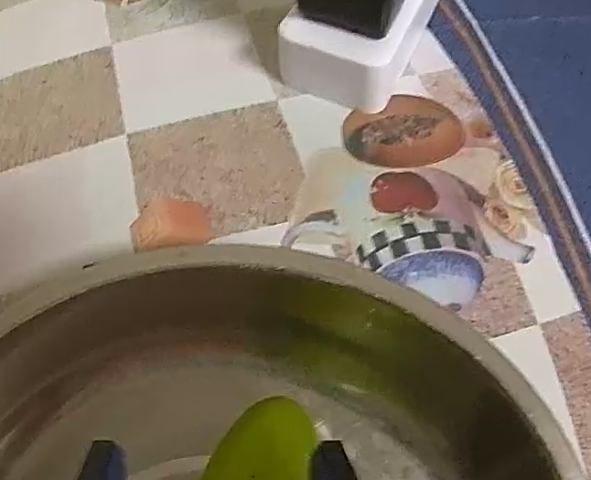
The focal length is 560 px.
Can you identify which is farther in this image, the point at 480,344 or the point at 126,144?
the point at 126,144

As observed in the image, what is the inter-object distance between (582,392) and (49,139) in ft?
0.793

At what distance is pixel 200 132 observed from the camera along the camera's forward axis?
9.15 inches

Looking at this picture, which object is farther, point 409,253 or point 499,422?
point 409,253

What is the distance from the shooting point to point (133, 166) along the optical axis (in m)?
0.224

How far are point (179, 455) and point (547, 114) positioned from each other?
21.4 centimetres

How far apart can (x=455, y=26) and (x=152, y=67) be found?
151 mm

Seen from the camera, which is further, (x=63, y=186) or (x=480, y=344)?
(x=63, y=186)

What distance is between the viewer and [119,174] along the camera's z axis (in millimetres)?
223

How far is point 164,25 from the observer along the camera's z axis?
26.4 cm

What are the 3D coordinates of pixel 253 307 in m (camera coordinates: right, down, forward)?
(-0.013, 0.021, 0.176)

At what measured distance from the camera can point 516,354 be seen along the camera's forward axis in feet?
0.618

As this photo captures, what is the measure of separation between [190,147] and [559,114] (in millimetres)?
169

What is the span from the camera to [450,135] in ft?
0.761

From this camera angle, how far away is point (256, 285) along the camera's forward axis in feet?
0.565

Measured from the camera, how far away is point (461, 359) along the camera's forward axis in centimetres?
15.8

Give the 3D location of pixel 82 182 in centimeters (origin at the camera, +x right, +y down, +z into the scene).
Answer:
(-8.7, -2.6, 22.1)
